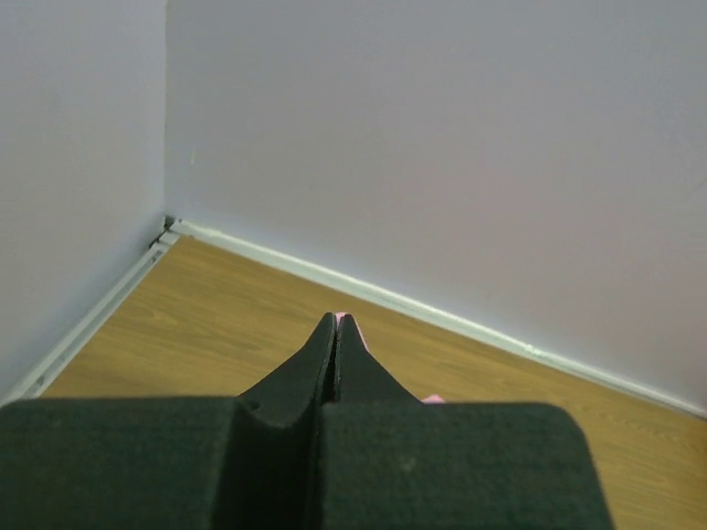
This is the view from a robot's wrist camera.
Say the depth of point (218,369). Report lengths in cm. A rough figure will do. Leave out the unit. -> 50
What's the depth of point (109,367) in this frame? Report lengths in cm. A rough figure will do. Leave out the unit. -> 46
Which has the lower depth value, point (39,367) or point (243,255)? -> point (39,367)
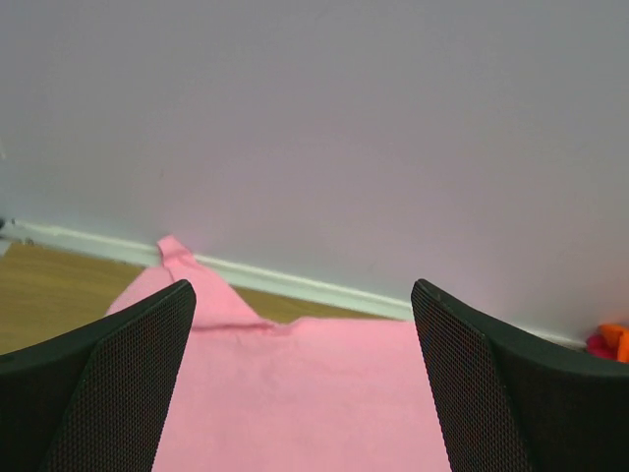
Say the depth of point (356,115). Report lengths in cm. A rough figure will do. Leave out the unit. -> 39
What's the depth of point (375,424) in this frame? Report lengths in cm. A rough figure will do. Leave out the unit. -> 47
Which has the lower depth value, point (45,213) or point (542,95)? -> point (542,95)
